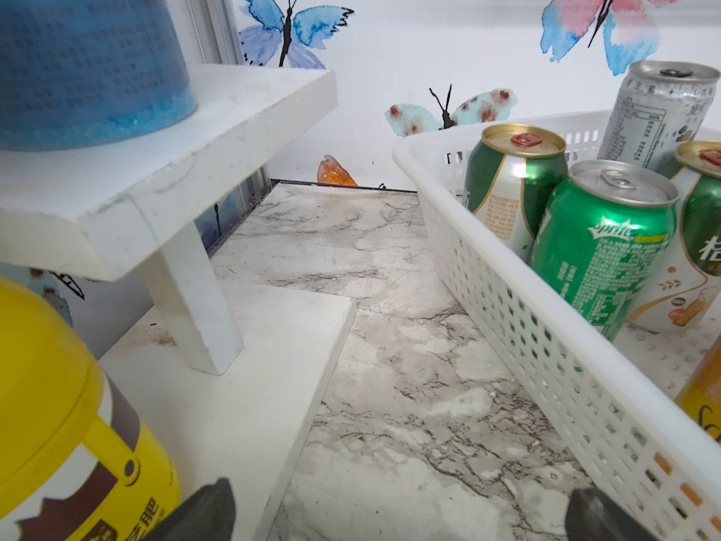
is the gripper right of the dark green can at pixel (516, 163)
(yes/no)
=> No.
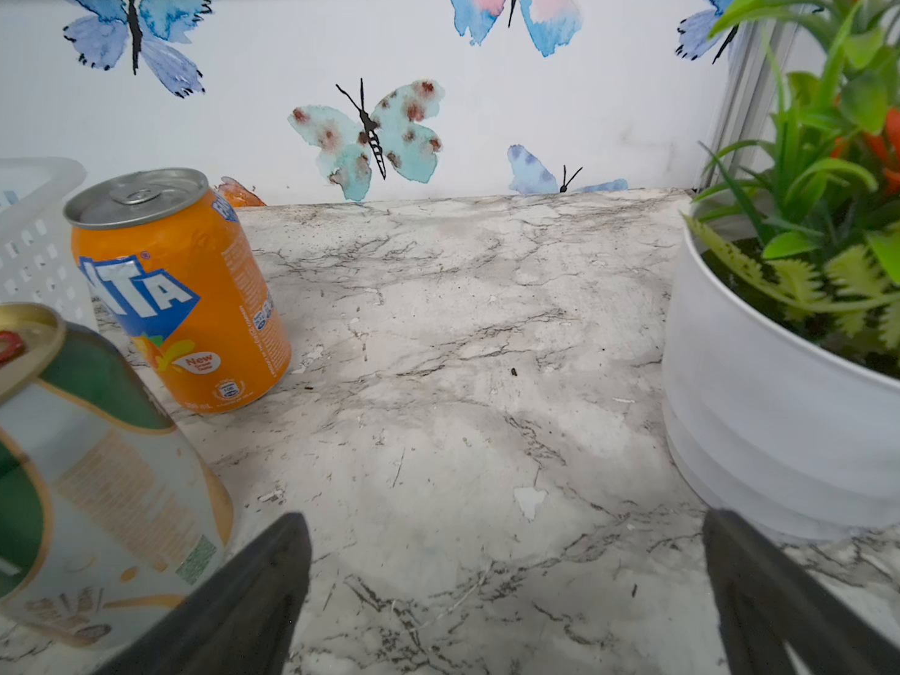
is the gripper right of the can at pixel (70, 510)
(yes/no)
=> Yes.
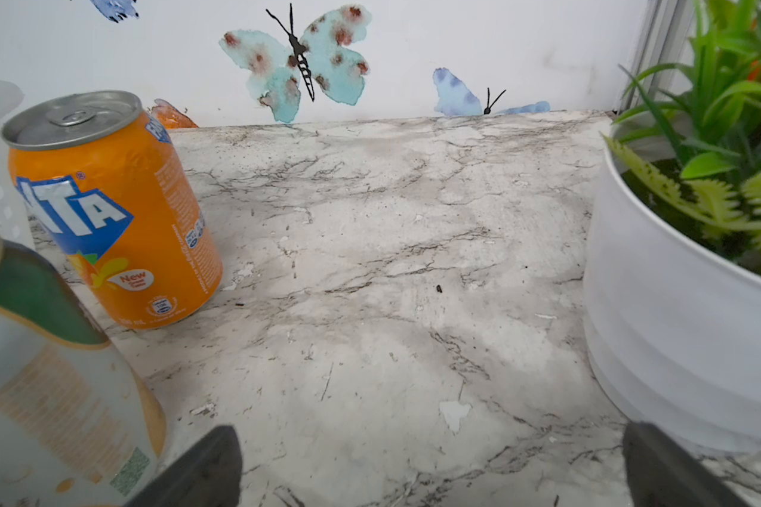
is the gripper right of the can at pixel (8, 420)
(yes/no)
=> Yes.
